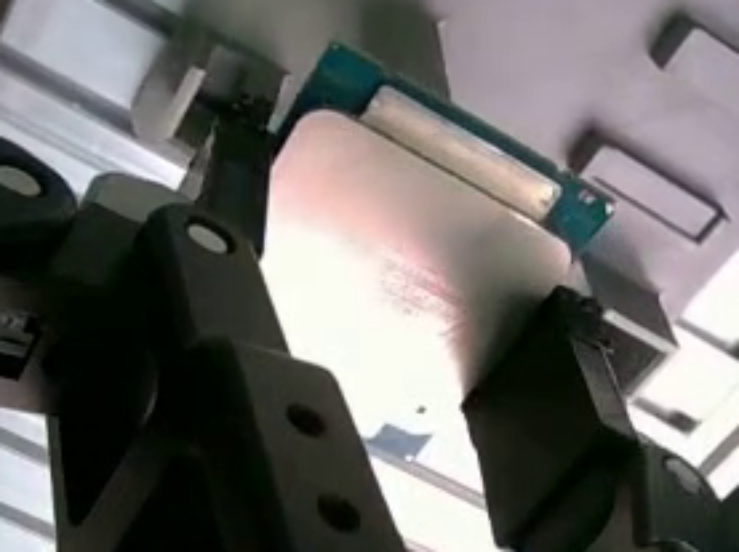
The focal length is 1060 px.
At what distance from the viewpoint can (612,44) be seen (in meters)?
0.365

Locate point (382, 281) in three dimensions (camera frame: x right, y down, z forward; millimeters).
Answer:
(2, 1, 145)

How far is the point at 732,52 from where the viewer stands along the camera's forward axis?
0.355 m

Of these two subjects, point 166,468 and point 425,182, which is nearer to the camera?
point 166,468

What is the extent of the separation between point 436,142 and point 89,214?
4.7 cm

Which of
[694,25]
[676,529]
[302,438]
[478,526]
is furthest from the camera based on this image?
[478,526]

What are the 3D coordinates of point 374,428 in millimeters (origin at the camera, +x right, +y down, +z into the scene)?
(1, 23, 157)

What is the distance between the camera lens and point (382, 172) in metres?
0.137

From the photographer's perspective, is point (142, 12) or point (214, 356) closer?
point (214, 356)

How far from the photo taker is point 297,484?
0.077m

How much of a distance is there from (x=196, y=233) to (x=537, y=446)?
0.056 meters

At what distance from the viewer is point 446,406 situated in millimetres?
157

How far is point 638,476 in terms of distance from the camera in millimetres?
118

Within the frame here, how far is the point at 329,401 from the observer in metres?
0.089

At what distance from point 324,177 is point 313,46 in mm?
238

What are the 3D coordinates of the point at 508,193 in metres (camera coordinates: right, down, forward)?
(0.018, -0.011, 0.141)

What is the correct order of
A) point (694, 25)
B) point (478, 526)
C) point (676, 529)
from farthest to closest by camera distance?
point (478, 526) > point (694, 25) > point (676, 529)

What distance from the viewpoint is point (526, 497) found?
13.6 cm

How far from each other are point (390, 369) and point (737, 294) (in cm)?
30.4

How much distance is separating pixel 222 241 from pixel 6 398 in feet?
0.090

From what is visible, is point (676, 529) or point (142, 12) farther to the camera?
point (142, 12)

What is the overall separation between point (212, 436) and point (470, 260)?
6.8 cm

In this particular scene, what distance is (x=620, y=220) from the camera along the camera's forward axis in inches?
15.62
